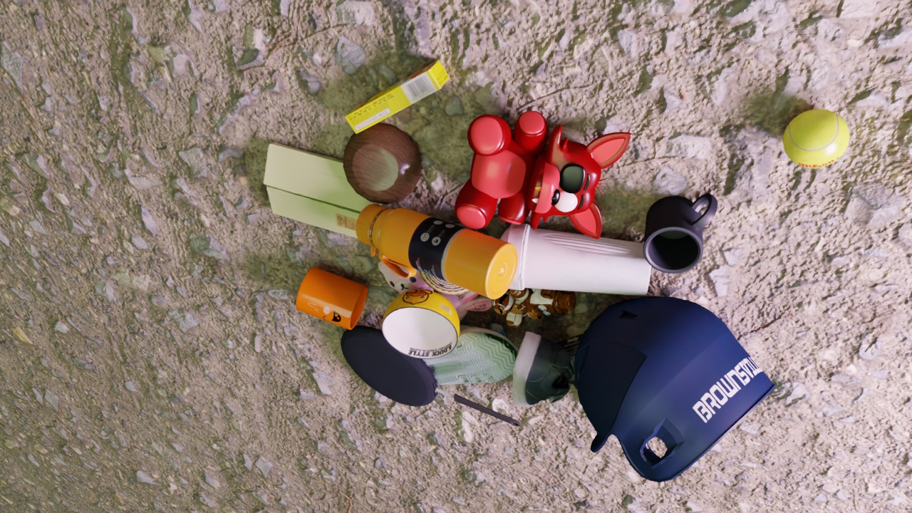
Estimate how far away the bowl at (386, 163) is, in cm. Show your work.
Edge pixels: (382, 122), (382, 203)
Real size parallel to the image plane ~ 11.4 cm
Size in the image = 203 - 122 = 81 px
Focal length ~ 650 px
Distance from the camera = focal length * real size / size in the image = 650 * 11.4 / 81 = 91.5 cm
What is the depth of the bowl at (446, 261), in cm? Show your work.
Edge pixels: (446, 221), (446, 295)
Real size parallel to the image plane ~ 10.7 cm
Size in the image = 295 - 221 = 74 px
Distance from the camera = focal length * real size / size in the image = 650 * 10.7 / 74 = 94.0 cm
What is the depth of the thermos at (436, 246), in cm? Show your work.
Edge pixels: (355, 224), (513, 279)
Real size parallel to the image plane ~ 22.6 cm
Size in the image = sqrt((513 - 355)**2 + (279 - 224)**2) = 167 px
Distance from the camera = focal length * real size / size in the image = 650 * 22.6 / 167 = 88.0 cm
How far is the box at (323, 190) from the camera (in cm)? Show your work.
Edge pixels: (264, 171), (371, 203)
Real size parallel to the image plane ~ 17.0 cm
Size in the image = sqrt((371 - 264)**2 + (203 - 171)**2) = 112 px
Distance from the camera = focal length * real size / size in the image = 650 * 17.0 / 112 = 98.7 cm
